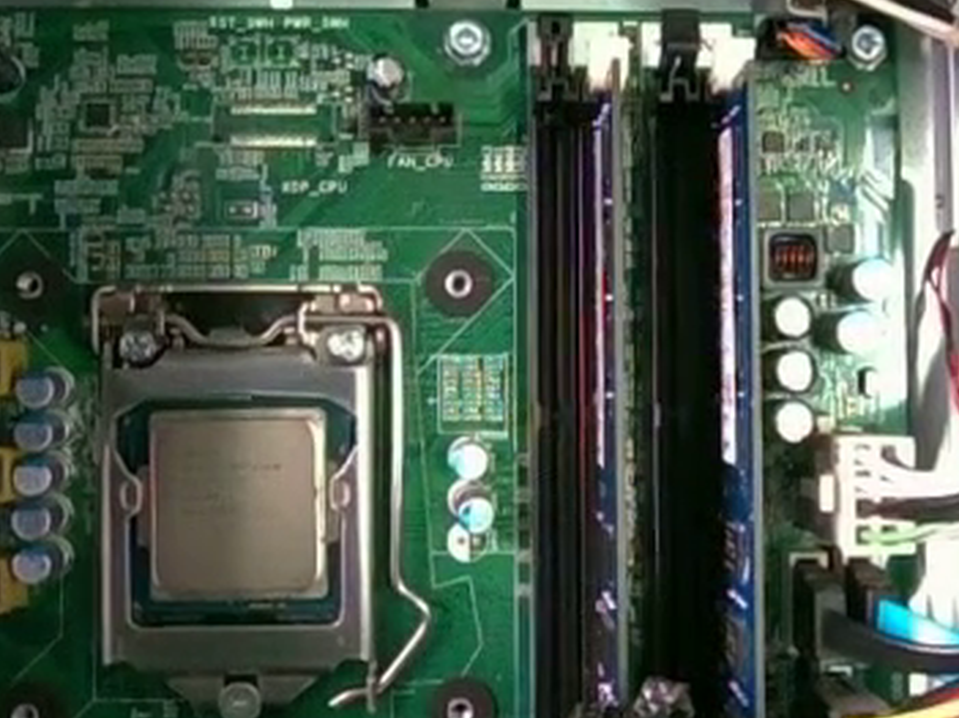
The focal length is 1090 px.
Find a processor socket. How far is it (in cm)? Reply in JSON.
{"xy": [244, 517], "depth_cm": 18.5}
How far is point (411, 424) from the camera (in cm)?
19.2
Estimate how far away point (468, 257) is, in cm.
19.4
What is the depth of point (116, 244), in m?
0.191
